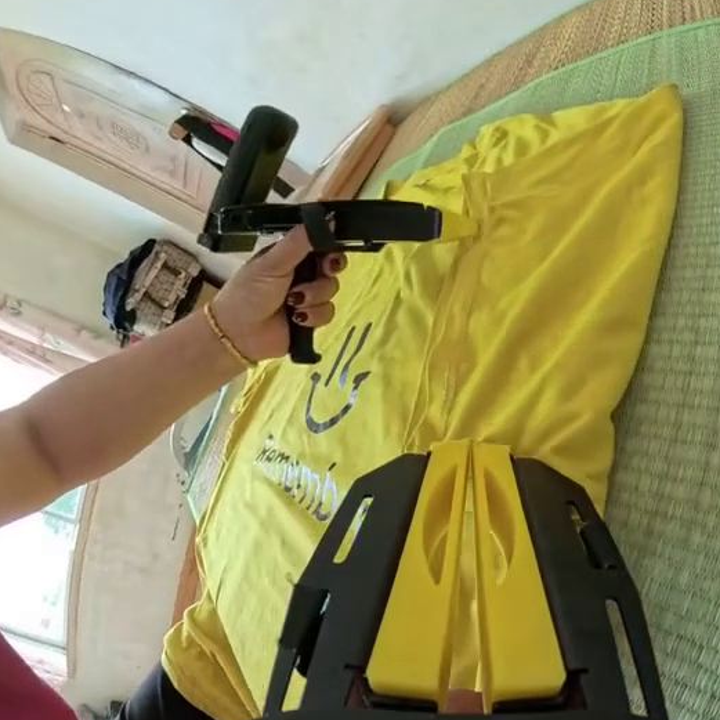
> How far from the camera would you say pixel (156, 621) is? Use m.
3.081
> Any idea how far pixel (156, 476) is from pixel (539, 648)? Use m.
3.977
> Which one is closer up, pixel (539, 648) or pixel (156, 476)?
pixel (539, 648)
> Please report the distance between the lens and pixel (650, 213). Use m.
0.191
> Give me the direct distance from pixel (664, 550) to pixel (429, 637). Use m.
0.134
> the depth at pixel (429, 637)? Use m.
0.055
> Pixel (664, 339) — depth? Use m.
0.162
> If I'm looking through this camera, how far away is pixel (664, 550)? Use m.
0.114
